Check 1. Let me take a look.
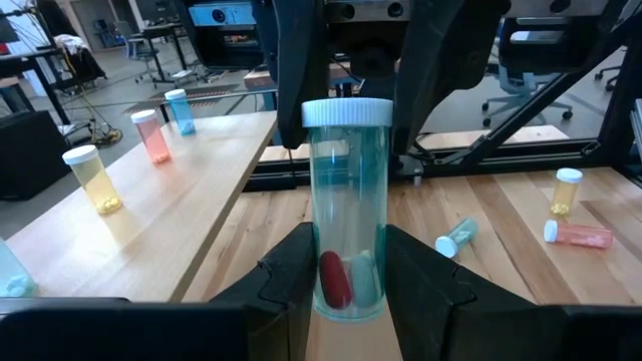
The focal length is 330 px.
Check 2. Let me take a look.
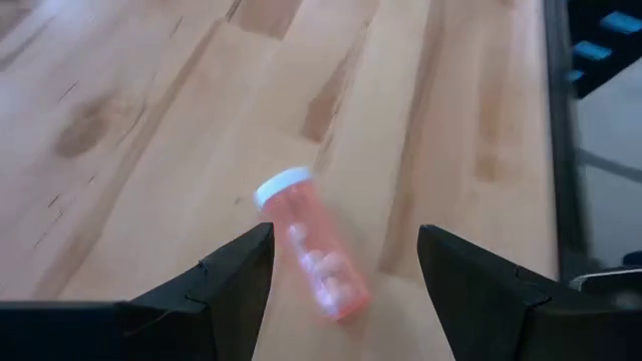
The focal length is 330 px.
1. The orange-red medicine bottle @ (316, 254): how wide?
0.023m
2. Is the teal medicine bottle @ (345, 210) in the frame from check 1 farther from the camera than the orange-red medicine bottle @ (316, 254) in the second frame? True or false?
false
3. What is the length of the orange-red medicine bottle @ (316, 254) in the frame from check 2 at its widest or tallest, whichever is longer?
0.072m
